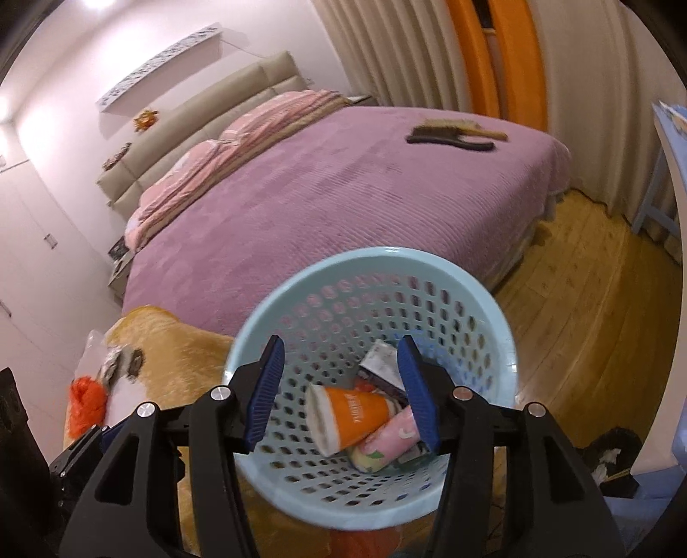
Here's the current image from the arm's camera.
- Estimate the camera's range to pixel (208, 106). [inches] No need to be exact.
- approx. 60 inches
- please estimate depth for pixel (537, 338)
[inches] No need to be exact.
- approx. 28 inches
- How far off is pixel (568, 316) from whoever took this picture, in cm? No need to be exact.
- approx. 71 centimetres
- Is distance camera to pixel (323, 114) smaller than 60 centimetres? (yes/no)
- no
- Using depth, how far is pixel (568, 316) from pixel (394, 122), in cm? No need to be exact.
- approx. 106 centimetres
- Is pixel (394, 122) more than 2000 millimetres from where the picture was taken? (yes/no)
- no
